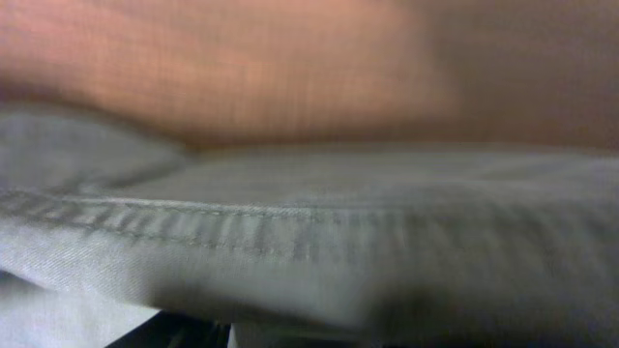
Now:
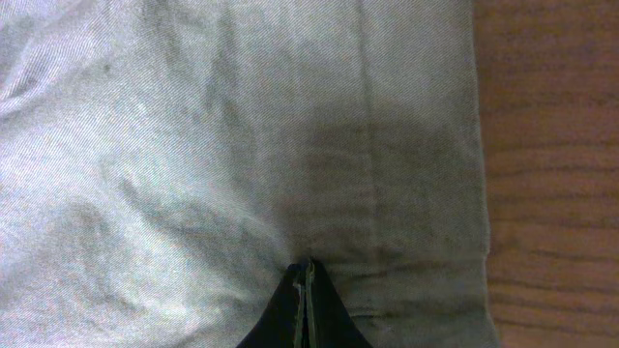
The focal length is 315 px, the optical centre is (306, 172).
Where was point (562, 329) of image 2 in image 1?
out of view
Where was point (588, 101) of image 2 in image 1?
out of view
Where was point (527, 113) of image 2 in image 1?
out of view
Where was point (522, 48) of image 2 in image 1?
out of view
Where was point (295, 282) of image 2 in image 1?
on the gripper
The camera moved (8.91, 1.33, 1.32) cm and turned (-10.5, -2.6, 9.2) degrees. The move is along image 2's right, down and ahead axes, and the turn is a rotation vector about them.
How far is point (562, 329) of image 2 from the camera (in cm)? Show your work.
Same point in image 1: out of view, so can't triangulate
Estimated depth ≈ 8.8 cm
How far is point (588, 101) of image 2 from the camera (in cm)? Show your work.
Same point in image 1: out of view, so can't triangulate
Estimated depth ≈ 8.5 cm
